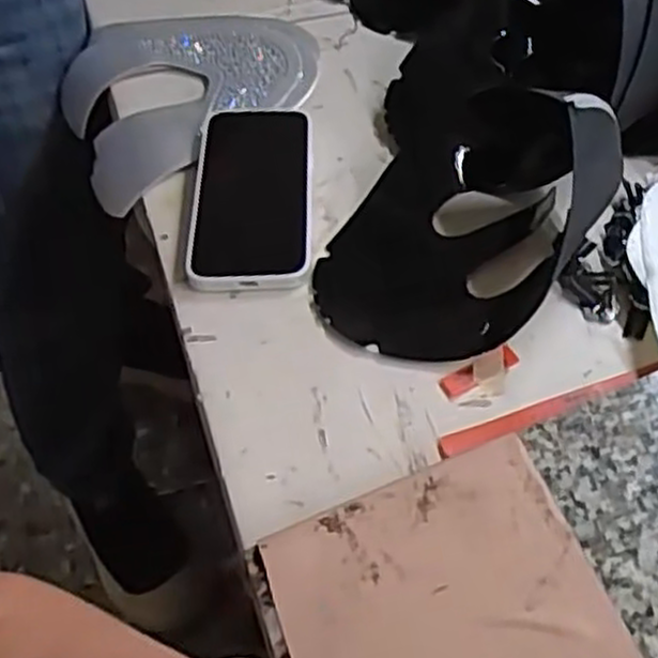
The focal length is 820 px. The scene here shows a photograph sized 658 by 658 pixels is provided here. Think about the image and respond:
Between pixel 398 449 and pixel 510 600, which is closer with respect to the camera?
pixel 510 600

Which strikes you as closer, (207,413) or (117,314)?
(207,413)

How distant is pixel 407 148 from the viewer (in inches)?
24.29

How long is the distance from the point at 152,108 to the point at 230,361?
0.887 feet

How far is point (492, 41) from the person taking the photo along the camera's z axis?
622mm

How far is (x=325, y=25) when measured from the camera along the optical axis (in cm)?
74.1

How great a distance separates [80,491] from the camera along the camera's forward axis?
1109mm

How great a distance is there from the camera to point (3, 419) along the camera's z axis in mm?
1392

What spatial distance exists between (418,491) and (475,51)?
0.364 metres

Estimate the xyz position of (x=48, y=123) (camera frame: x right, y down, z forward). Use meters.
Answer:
(-0.239, -0.182, 0.753)

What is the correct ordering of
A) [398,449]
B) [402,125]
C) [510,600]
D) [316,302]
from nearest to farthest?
1. [510,600]
2. [398,449]
3. [316,302]
4. [402,125]

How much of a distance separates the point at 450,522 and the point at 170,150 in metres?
0.370

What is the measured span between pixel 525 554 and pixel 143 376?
38.99 inches

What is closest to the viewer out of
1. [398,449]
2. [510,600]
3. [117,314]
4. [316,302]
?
[510,600]

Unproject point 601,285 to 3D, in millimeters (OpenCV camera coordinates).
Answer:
(186, -29, 542)

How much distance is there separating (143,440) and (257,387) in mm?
853

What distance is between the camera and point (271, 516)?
1.563ft

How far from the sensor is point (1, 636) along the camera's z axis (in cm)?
36.5

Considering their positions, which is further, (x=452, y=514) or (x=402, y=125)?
(x=402, y=125)

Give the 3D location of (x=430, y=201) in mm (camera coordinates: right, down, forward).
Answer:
(74, -92, 584)

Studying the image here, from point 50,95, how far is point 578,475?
1.831 ft

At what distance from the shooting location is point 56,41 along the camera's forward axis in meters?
0.732

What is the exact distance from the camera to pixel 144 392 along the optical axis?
53.00 inches
